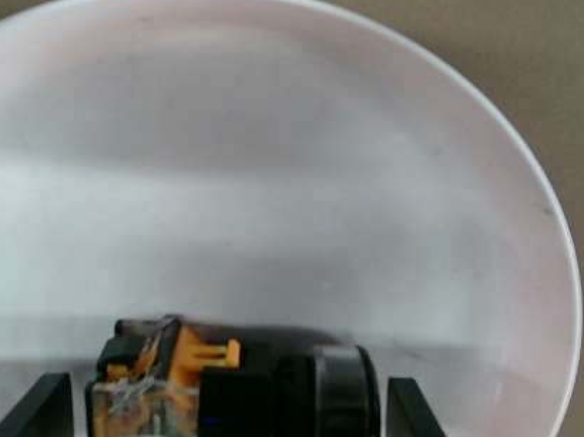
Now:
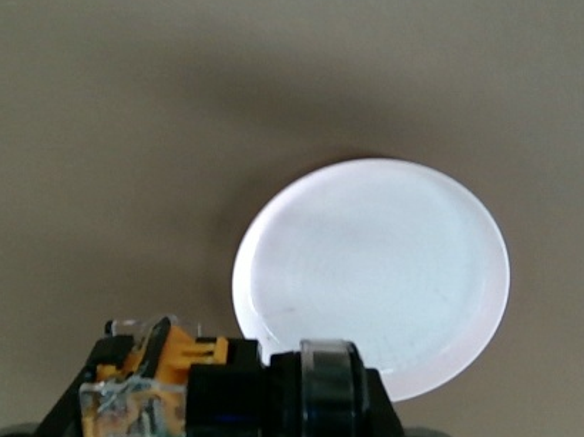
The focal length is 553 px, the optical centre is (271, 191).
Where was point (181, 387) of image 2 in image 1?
moved
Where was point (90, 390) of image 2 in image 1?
on the gripper
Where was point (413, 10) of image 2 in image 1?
out of view
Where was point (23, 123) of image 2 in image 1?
out of view
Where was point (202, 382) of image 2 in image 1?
moved
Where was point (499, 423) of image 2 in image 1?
out of view
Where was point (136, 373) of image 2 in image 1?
moved
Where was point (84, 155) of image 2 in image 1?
out of view
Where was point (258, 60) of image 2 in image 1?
out of view
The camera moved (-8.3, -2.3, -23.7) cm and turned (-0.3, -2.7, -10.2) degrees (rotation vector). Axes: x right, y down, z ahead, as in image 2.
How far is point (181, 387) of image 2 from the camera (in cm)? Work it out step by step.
In image 1: it moved, so can't triangulate
Estimated depth ≈ 12.2 cm
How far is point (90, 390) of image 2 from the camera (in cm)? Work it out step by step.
In image 1: it moves with the camera, so can't triangulate
Estimated depth ≈ 12.3 cm
